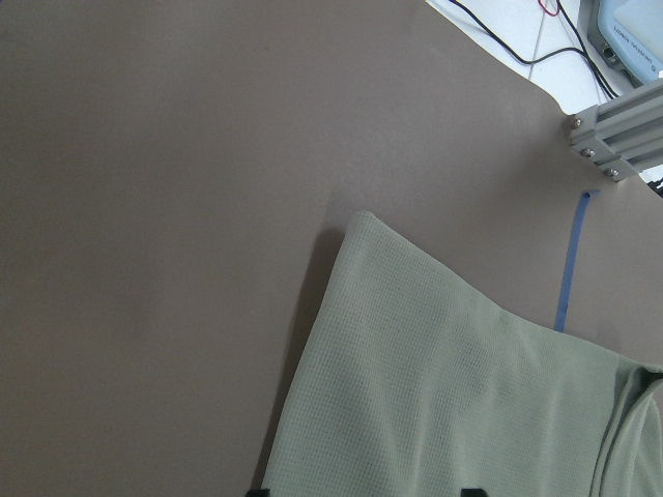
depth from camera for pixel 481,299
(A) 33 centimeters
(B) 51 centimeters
A
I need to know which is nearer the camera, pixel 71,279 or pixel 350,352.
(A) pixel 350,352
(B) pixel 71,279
B
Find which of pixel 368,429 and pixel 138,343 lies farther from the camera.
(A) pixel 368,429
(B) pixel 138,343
A
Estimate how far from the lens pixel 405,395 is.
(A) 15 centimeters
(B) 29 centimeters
B
